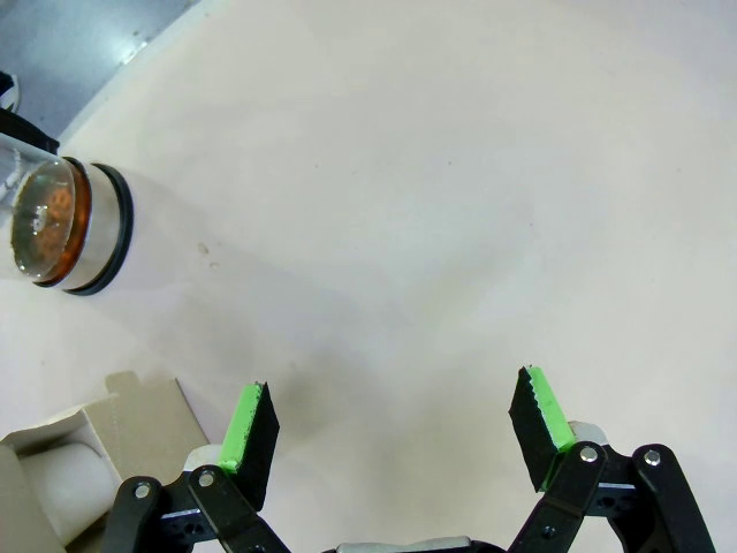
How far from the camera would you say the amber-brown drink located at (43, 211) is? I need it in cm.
Around 19.7 cm.
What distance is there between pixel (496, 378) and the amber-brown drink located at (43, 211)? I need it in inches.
Around 11.4 in.
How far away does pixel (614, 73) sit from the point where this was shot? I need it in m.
Around 0.224 m.
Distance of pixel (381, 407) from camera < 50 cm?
Yep.
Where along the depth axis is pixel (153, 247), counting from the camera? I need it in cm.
Around 26.3 cm.
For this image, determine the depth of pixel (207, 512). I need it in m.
Around 0.078 m.
